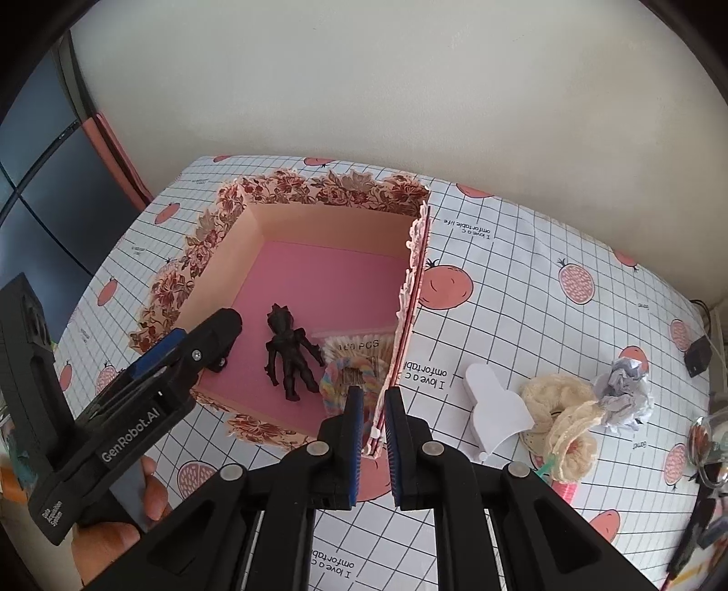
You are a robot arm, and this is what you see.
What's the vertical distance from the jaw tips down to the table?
I'd estimate 13.9 centimeters.

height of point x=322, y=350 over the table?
Its height is 2.0 centimeters.

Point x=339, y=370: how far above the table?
Its height is 3.7 centimeters.

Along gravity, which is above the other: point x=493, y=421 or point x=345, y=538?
It's point x=493, y=421.

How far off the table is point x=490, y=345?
Its height is 0.0 centimeters.

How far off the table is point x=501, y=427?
Its height is 2.4 centimeters.

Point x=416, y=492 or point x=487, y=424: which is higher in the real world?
It's point x=416, y=492.

